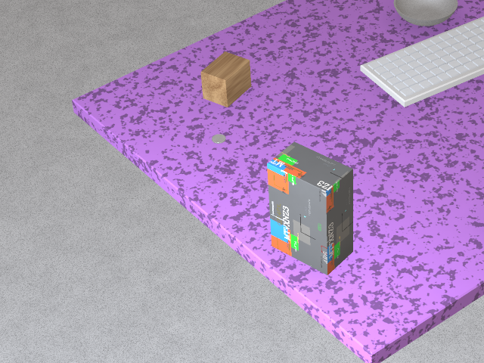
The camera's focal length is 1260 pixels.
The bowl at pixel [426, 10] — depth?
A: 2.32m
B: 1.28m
A: 2.32m

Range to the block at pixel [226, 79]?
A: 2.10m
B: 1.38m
A: 2.10m

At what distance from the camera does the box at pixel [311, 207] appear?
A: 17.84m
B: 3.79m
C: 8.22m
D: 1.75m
D: 1.75m

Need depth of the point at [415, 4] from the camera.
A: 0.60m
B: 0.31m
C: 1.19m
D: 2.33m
D: 2.33m

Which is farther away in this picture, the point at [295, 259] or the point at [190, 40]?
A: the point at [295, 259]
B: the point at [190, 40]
B: the point at [190, 40]

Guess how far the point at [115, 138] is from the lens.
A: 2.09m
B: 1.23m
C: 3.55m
A: 2.09m

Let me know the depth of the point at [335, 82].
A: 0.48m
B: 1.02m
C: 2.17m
C: 2.17m

